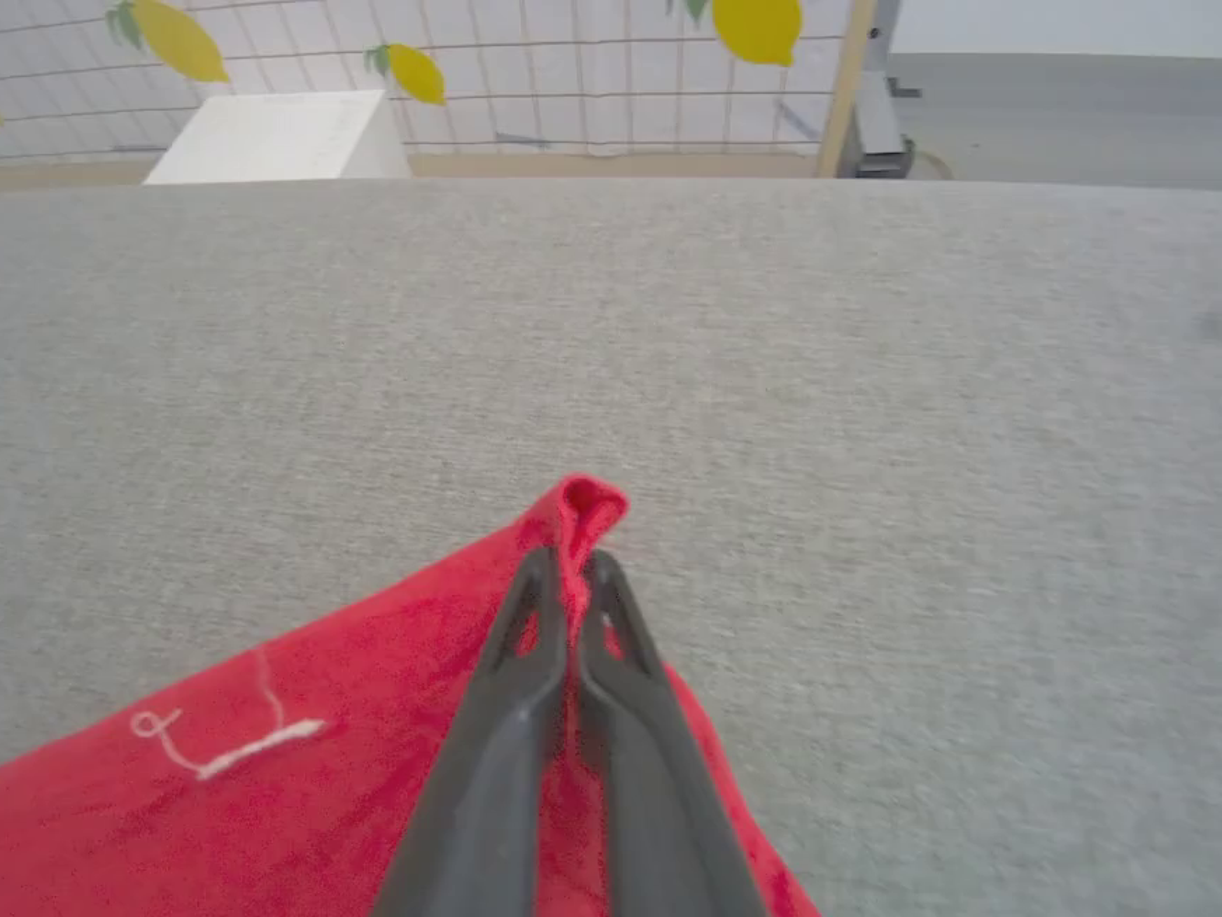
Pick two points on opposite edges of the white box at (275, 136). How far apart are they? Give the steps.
Physical size ≈ 24.2 cm
Edges: (175, 139), (398, 133)
Apparent size = √((398 - 175)² + (139 - 133)²) = 223 px
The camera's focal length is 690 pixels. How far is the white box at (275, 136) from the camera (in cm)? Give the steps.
Distance = focal length × physical size / apparent size = 690 × 24.2 / 223 = 74.9 cm
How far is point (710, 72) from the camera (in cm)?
65.7
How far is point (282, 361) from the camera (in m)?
0.22
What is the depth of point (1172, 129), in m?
0.77
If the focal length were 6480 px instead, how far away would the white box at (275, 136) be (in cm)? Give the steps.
Distance = focal length × physical size / apparent size = 6480 × 24.2 / 223 = 703.2 cm
